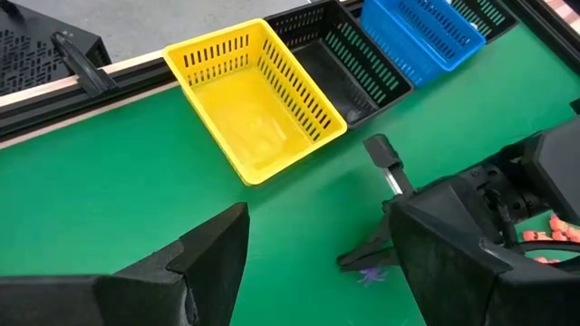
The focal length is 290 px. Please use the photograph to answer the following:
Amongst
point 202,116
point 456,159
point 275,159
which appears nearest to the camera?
point 202,116

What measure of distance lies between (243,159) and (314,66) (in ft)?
0.528

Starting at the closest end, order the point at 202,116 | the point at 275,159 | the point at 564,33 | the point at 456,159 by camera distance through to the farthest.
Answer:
the point at 202,116, the point at 275,159, the point at 456,159, the point at 564,33

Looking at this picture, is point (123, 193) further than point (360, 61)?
No

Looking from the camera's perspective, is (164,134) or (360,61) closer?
(164,134)

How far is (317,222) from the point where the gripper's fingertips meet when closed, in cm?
18.8

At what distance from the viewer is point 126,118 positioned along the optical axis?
284 millimetres

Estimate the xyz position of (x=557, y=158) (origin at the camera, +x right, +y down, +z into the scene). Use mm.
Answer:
(149, -4, 163)

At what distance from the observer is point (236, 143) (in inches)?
11.75

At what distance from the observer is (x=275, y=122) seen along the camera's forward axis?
31.9 centimetres

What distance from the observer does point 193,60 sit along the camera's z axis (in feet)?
0.911

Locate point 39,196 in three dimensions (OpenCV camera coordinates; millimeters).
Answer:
(-209, 25, 239)

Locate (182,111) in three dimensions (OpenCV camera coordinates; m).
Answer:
(-0.113, -0.056, 0.302)

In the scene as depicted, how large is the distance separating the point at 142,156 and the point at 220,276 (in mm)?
235

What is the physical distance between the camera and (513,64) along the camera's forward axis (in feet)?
1.636

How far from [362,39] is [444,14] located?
175 mm

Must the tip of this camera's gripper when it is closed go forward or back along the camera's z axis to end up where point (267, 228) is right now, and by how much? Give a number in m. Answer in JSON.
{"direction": "forward", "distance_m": 0.169}

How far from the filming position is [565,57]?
54.3 cm

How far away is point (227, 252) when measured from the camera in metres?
0.081

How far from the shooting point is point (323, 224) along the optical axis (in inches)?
11.58

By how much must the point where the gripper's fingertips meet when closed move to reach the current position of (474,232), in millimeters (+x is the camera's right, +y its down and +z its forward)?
(107, 23, 78)

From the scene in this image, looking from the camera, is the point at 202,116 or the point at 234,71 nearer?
the point at 202,116

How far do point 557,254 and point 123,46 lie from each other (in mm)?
1364

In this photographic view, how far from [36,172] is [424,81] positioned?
42.9cm

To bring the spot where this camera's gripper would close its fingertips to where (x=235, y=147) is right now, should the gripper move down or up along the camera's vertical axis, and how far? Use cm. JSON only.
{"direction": "up", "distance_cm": 3.9}

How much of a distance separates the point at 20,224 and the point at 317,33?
1.174ft

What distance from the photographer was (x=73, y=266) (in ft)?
0.745
